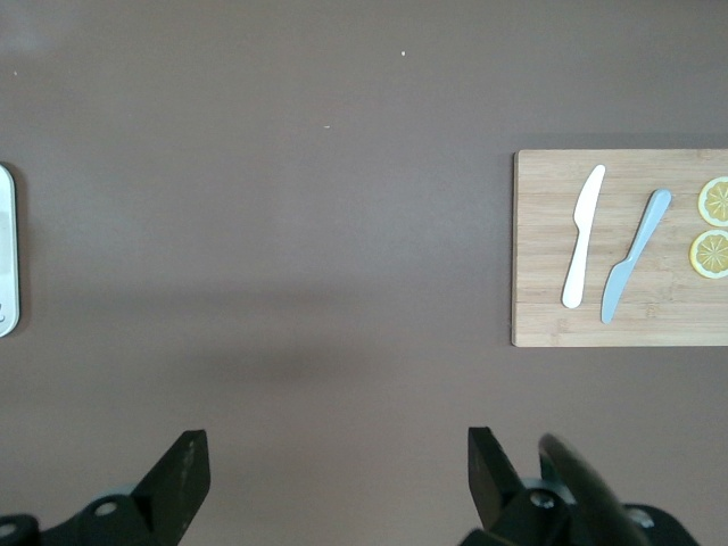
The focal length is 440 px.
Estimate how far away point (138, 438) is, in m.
0.557
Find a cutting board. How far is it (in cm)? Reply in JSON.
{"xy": [671, 306], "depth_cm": 53.0}
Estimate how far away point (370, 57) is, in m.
0.526
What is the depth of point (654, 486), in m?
0.557
